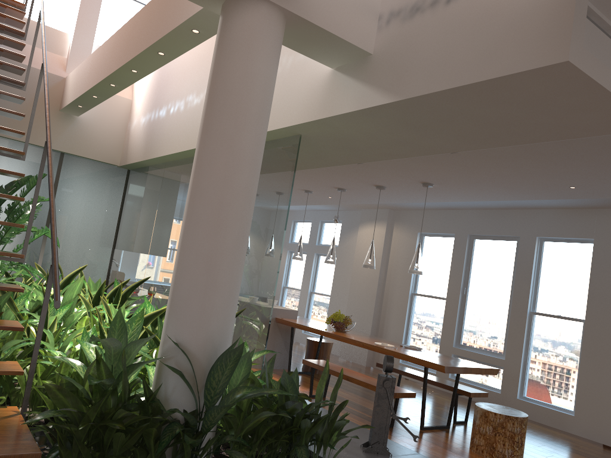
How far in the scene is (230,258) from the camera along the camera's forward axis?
243 centimetres

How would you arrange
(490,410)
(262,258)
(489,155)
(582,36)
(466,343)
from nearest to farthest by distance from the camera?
(582,36) < (262,258) < (489,155) < (490,410) < (466,343)

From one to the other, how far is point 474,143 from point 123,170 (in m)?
4.60

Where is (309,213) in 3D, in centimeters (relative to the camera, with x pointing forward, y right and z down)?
(1116, 9, -32)

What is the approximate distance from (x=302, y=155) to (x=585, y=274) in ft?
14.3

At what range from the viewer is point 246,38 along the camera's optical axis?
8.16 ft

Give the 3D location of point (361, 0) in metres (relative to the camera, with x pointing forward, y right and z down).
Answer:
(2.85, 0.30, -1.23)

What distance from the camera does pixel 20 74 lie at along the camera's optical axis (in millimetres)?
4624

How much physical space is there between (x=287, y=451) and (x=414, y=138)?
196cm

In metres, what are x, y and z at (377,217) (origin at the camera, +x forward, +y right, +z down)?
(9.32, 1.28, -0.19)

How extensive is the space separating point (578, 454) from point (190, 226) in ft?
16.1

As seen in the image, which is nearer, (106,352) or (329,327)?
(106,352)

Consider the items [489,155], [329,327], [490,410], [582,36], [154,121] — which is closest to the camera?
[582,36]

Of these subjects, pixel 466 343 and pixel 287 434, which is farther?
pixel 466 343

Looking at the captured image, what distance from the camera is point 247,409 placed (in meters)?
2.72

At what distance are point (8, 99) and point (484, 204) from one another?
5.81 meters

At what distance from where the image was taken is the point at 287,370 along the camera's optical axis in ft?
24.1

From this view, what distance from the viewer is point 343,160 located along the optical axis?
416 cm

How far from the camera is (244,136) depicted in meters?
2.46

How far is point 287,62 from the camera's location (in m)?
3.63

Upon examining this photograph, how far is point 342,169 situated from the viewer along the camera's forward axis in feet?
18.8

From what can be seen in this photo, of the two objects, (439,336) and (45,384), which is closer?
(45,384)

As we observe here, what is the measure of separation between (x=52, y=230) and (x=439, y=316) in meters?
6.65
